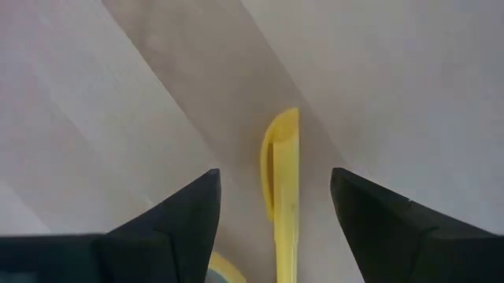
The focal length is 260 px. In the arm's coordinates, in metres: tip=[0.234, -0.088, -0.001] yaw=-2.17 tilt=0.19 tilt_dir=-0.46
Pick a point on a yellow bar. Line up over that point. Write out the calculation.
Yellow bar: at (281, 185)
Going straight down, the gripper lands at: (274, 177)
Offset right in the picture ≈ 0.003 m
Offset up in the picture ≈ -0.004 m
Picture right, in the arm's axes = (cos(yaw), sin(yaw)) = (cos(-2.17), sin(-2.17)) = (-0.564, -0.826)
Picture up, in the arm's axes = (-sin(yaw), cos(yaw)) = (0.826, -0.564)
Move = offset right × picture right + offset up × picture up = 0.003 × (-0.564, -0.826) + (-0.004) × (0.826, -0.564) = (-0.005, 0.000) m
New position = tip + move = (0.234, -0.088) + (-0.005, 0.000) = (0.229, -0.088) m
Length of the move = √((-0.005)² + 0.000²) = 0.005 m
Already lined up (within 0.02 m)? 0.005 < 0.02, so yes
